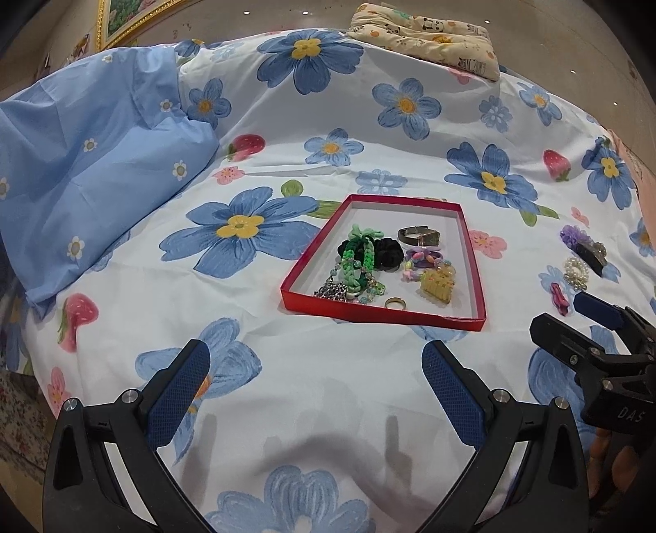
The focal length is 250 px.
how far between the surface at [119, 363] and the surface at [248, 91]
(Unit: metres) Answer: Around 0.687 m.
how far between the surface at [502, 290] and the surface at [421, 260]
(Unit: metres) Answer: Around 0.117 m.
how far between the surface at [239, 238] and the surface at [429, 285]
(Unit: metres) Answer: Around 0.289 m.
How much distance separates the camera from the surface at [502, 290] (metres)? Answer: The depth is 0.254 m.
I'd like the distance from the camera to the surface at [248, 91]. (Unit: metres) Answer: It's about 0.549 m away.
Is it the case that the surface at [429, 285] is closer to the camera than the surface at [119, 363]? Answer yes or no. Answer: No.
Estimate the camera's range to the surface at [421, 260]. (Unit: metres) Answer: Estimated at 0.306 m.
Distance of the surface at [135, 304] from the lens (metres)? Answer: Maybe 0.265 m.
